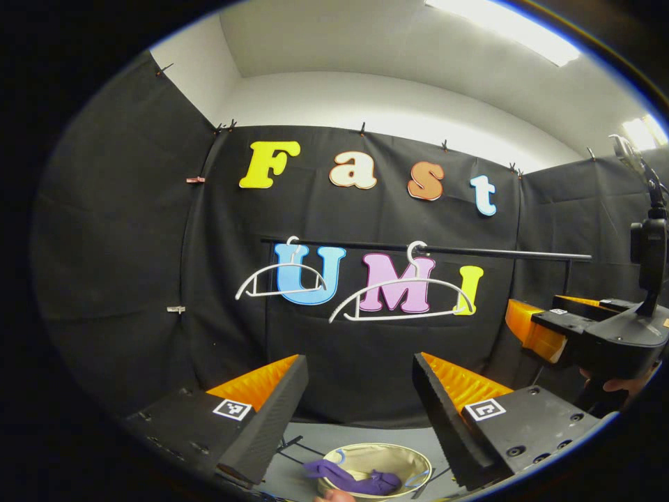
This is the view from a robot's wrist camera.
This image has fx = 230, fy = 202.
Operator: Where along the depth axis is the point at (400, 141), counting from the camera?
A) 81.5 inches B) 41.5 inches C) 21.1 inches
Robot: B) 41.5 inches
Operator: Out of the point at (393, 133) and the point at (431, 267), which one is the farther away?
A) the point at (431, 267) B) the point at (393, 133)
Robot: B) the point at (393, 133)
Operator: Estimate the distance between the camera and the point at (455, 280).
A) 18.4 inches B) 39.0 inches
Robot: B) 39.0 inches
